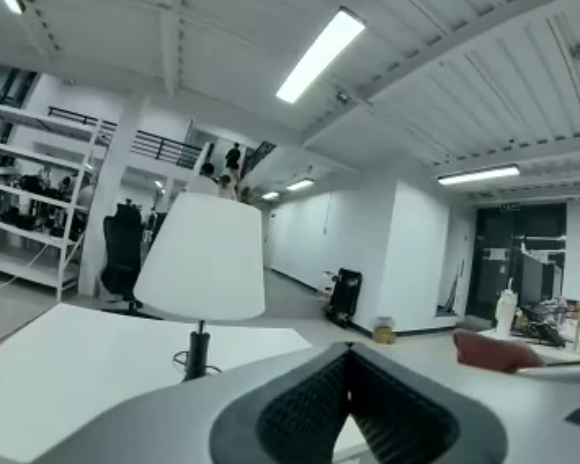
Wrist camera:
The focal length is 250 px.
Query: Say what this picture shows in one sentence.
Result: A gripper is in front of a white table with a white-shaded lamp on it, inside a large white workspace.
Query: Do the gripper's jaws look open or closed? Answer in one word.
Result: Closed
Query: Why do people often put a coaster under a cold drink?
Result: It keeps moisture from the glass from marking the table.
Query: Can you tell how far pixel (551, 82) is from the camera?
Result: 1.21 m
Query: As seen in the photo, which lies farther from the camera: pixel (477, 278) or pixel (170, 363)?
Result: pixel (477, 278)
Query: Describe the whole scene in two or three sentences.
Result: The view is of a bright indoor workspace with white walls, a white ceiling and long light fixtures. A table lamp stands on a white table, with a black office chair and white shelving behind it on the left. A few people are visible in the background near a staircase, and a cluttered table is on the right.
